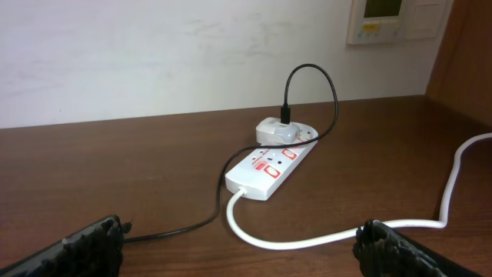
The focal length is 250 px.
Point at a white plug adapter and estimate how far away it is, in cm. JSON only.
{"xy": [275, 133], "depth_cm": 39.3}
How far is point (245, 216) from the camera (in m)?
0.321
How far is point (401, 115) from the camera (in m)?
0.551
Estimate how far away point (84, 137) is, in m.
0.530
